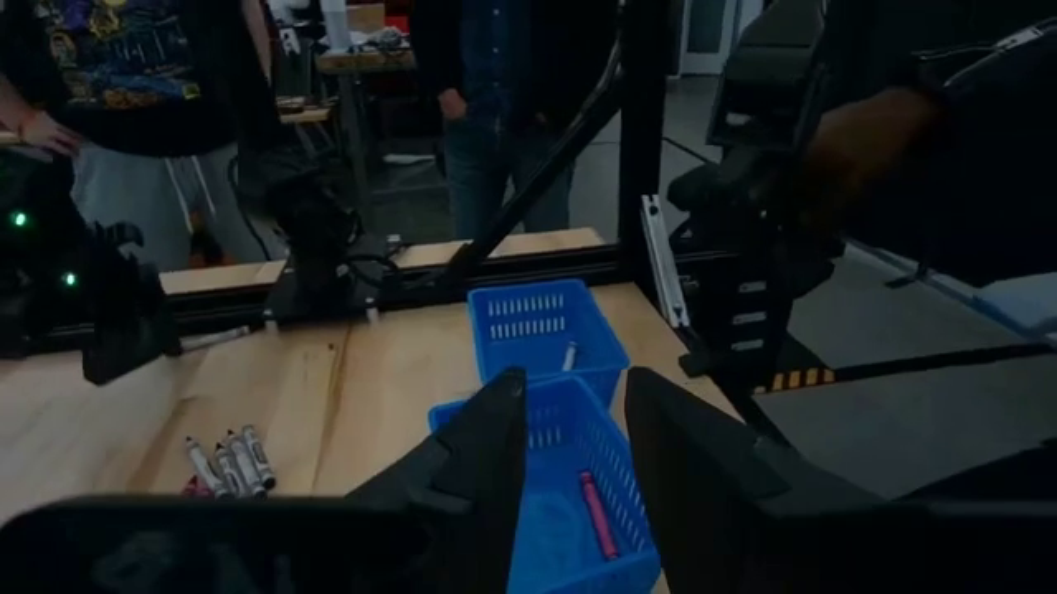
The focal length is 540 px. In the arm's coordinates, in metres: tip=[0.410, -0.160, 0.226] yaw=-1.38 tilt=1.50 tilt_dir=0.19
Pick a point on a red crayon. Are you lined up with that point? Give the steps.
Red crayon: pixel (606, 543)
Going straight down, the gripper lands: below the image
Gap right in the image: about 0.029 m
Gap up in the image: about 0.145 m
Image right, in the arm's axes = (cos(yaw), sin(yaw)) = (cos(-1.38), sin(-1.38)) = (0.190, -0.982)
Image up, in the arm's axes = (-sin(yaw), cos(yaw)) = (0.982, 0.190)
Move = gap right * image right + gap up * image up = 0.029 * (0.190, -0.982) + 0.145 * (0.982, 0.190) = (0.148, -0.001) m
Target = tip + move = (0.410, -0.160) + (0.148, -0.001) = (0.558, -0.161) m
Distance to move = sqrt(0.148^2 + (-0.001)^2) = 0.148 m
Lined up (within 0.02 m)? 0.148 >= 0.02, so no
